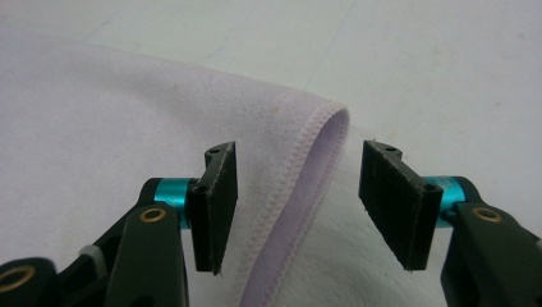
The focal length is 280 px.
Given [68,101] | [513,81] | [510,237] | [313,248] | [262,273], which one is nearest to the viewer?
[510,237]

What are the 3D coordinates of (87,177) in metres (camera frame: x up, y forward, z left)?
(-0.013, 0.159, 0.105)

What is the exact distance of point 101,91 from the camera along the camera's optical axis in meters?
0.188

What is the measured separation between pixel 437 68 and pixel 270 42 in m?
0.104

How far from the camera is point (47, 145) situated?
17.9cm

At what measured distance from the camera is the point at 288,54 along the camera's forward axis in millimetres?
180

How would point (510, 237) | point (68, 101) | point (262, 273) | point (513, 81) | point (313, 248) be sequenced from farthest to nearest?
point (68, 101) → point (513, 81) → point (313, 248) → point (262, 273) → point (510, 237)

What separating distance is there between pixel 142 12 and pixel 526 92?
0.282 metres

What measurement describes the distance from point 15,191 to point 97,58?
0.331 feet

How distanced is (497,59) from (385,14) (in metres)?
0.071

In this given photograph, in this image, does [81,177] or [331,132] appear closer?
[331,132]

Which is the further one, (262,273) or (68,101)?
(68,101)

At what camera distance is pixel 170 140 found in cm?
15.9

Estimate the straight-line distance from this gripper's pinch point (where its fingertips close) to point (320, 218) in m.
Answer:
0.027

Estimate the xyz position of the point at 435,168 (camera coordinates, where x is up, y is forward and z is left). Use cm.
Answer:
(-0.6, 12.7, -7.6)

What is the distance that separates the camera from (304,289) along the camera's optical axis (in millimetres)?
110

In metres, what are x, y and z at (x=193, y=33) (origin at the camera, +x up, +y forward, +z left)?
(0.092, 0.212, 0.058)

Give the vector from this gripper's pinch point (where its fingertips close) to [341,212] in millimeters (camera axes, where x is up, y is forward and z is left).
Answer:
(-18, 11, -23)

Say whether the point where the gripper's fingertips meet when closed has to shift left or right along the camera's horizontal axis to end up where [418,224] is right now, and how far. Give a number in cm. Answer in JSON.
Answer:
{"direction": "right", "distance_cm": 2.8}

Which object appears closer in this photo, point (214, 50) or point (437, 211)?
point (437, 211)

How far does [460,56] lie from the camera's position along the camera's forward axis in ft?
0.514

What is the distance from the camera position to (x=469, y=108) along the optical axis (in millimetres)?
140

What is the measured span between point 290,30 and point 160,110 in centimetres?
10.4

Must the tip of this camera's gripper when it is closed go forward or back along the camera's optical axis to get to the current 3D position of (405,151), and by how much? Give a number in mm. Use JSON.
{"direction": "forward", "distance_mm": 21}

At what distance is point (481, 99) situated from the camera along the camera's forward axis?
0.463 ft

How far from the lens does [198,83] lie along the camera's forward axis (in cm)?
16.1

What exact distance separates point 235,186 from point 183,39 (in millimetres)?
161
